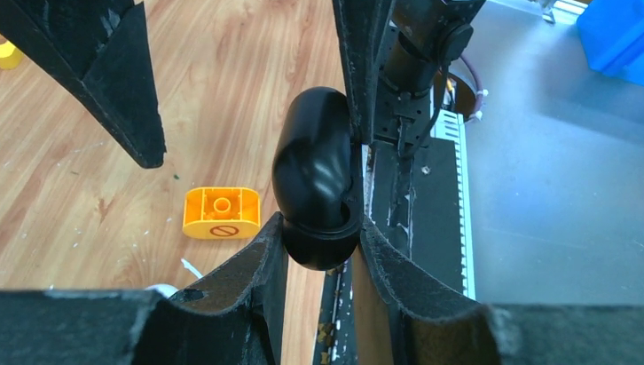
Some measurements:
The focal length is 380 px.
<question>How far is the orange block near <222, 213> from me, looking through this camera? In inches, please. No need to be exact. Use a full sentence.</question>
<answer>Along the camera's viewing axis, the orange block near <222, 213> is 12 in out.</answer>
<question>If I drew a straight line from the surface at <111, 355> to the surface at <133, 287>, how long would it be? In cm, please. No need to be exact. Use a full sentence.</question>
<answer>In the real scene, the surface at <111, 355> and the surface at <133, 287> are separated by 32 cm, point to point.</answer>
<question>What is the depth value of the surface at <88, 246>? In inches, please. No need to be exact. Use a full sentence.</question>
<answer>Seen from the camera, the surface at <88, 246> lies at a depth of 12 in.</answer>
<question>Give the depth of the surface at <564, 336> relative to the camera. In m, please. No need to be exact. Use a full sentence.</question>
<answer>In this image, the depth of the surface at <564, 336> is roughly 0.03 m.</answer>
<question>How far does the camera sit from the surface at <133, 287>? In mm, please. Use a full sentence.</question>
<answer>The range from the camera to the surface at <133, 287> is 309 mm.</answer>
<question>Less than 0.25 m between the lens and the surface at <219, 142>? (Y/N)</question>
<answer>N.</answer>
